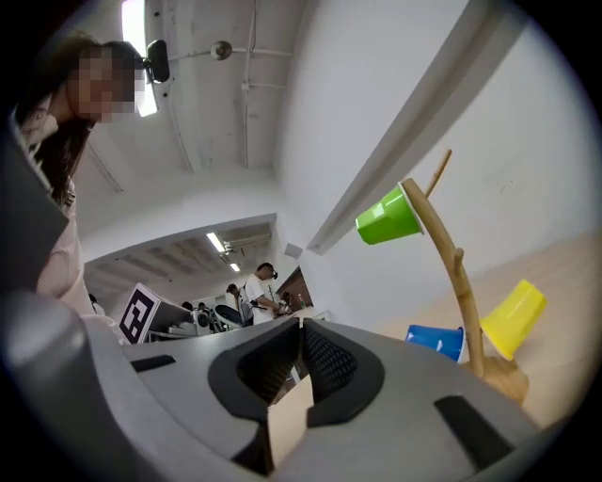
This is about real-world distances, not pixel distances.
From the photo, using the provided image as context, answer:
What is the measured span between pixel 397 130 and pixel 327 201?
68.6 cm

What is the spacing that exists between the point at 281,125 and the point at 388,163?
153.0 centimetres

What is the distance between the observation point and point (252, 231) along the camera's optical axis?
3.824m

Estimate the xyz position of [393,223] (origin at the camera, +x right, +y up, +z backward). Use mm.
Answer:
(112, 24, -155)

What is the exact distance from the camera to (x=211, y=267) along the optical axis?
493.9 centimetres

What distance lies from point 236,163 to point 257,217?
3.957 feet

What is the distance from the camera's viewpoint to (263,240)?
4.145m

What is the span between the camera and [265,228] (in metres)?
3.916

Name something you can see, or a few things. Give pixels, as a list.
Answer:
- tree [451, 274]

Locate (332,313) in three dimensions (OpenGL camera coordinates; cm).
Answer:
(34.0, -77.0, -145.2)

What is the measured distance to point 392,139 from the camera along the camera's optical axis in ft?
1.789

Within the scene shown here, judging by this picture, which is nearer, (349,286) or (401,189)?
(401,189)

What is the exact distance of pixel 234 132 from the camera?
1692 mm

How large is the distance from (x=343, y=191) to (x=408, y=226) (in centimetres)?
83.2

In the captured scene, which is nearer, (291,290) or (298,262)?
(298,262)

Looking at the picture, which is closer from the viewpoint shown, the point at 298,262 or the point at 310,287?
the point at 310,287

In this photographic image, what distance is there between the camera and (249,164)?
2.145 meters

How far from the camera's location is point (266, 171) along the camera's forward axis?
227.5cm
